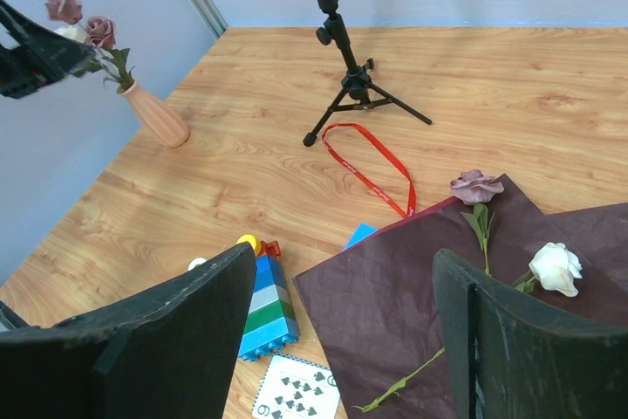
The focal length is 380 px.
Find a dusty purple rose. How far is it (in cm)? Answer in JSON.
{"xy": [475, 187], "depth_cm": 40.3}
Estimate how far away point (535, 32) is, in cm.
56.0
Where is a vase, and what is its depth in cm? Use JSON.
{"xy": [159, 118], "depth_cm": 63.4}
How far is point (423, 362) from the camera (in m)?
0.357
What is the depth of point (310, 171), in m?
0.548
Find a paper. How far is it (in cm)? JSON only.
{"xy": [297, 393], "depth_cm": 38.3}
